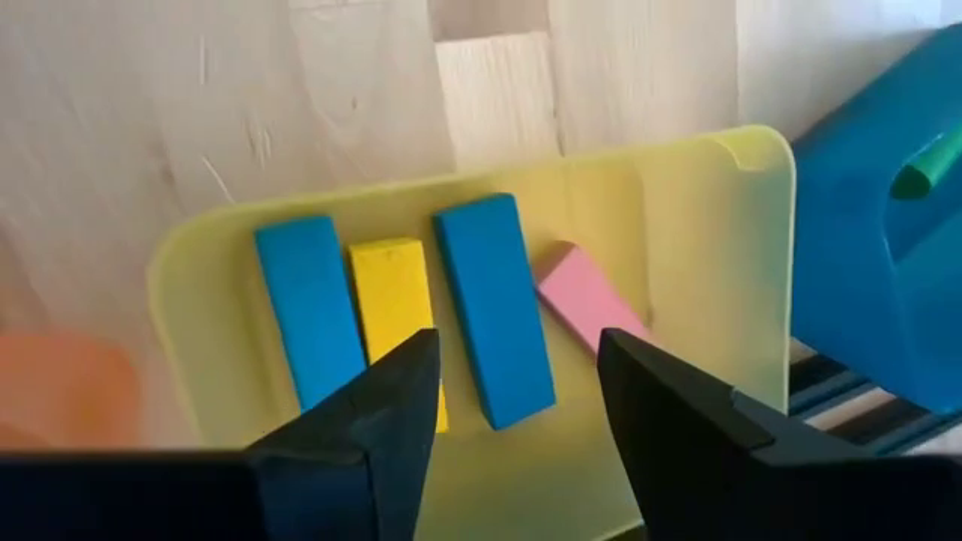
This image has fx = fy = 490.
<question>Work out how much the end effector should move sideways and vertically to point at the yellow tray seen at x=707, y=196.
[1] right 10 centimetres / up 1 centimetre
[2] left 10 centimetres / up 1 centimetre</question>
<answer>[1]</answer>
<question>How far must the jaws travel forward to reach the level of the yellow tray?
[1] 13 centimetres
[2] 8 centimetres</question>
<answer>[1]</answer>
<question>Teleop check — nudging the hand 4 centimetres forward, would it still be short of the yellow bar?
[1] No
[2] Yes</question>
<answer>[2]</answer>
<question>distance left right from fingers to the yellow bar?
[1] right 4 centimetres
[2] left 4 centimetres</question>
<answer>[2]</answer>
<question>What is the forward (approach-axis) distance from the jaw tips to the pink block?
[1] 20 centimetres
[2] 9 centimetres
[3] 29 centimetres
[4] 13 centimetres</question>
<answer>[2]</answer>
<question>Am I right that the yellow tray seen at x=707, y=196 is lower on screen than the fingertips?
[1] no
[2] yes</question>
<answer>[1]</answer>
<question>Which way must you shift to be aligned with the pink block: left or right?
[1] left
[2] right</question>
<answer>[2]</answer>
